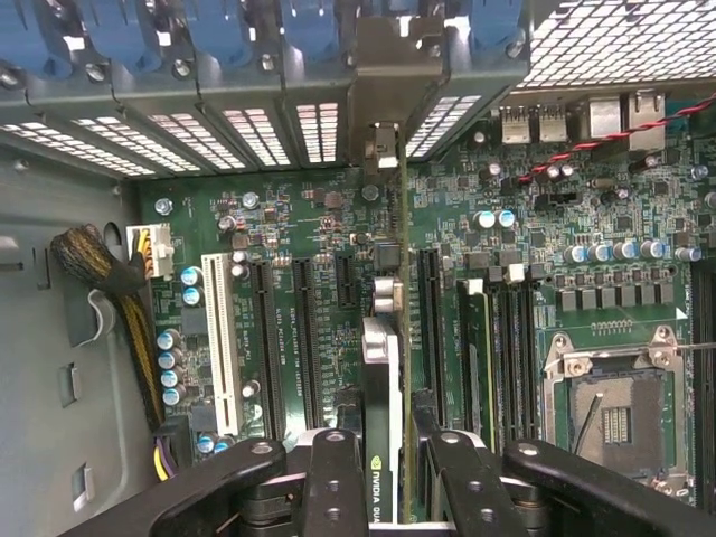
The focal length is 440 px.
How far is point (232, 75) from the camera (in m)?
0.105
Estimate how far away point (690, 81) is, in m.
0.187
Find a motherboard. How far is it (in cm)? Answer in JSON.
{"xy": [550, 290], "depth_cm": 22.3}
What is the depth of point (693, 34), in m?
0.142
